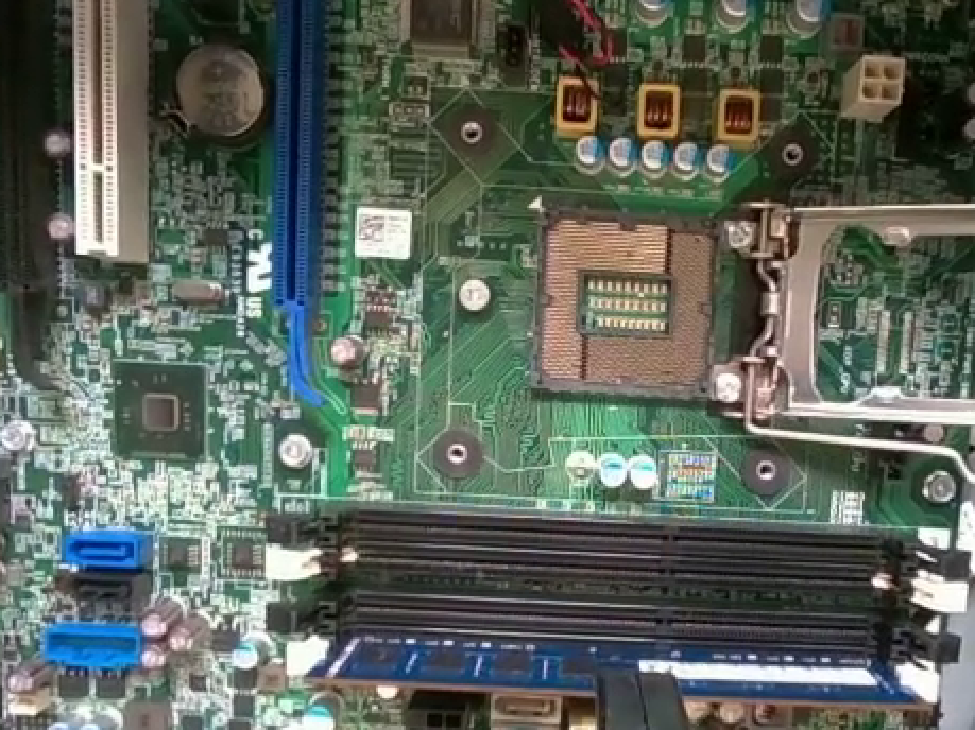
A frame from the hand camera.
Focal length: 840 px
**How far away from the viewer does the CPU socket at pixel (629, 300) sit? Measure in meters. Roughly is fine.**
0.20 meters.

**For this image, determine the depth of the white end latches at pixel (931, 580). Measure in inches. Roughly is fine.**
8 inches.

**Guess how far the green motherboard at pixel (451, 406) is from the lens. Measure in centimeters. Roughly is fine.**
20 centimeters.

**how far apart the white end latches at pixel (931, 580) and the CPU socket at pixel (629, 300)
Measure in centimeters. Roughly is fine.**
10 centimeters.

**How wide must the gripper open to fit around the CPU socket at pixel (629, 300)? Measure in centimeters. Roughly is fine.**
4 centimeters.

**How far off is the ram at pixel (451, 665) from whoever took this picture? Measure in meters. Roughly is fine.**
0.19 meters.

